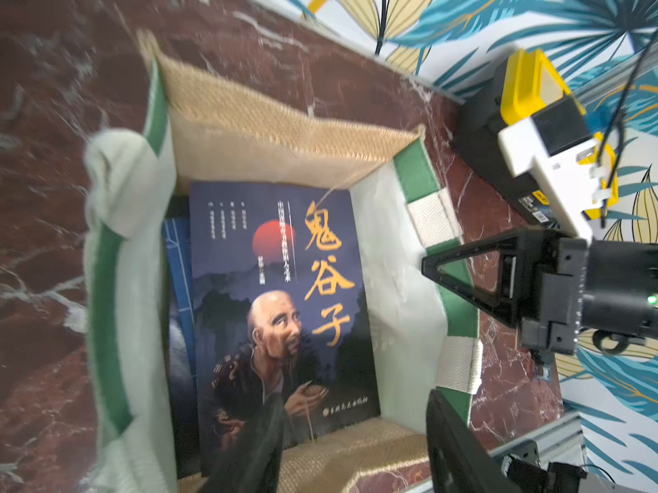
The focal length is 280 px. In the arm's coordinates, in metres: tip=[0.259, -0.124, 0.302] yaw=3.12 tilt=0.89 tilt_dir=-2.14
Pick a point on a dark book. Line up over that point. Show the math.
Dark book: at (280, 300)
Spot straight below the gripper: (251, 357)
Gap right in the image: about 0.019 m
Gap up in the image: about 0.042 m
Image right, in the arm's axes = (cos(yaw), sin(yaw)) = (cos(3.12), sin(3.12)) = (-1.000, 0.022)
Image up, in the arm's axes = (-sin(yaw), cos(yaw)) = (-0.022, -1.000)
Move = gap right * image right + gap up * image up = 0.019 * (-1.000, 0.022) + 0.042 * (-0.022, -1.000) = (-0.020, -0.042) m
Target = tip + move = (0.259, -0.124) + (-0.020, -0.042) = (0.239, -0.166) m
Length of the move = sqrt((-0.020)^2 + (-0.042)^2) = 0.047 m
Lined up before moving (within 0.02 m)? 0.047 >= 0.02, so no
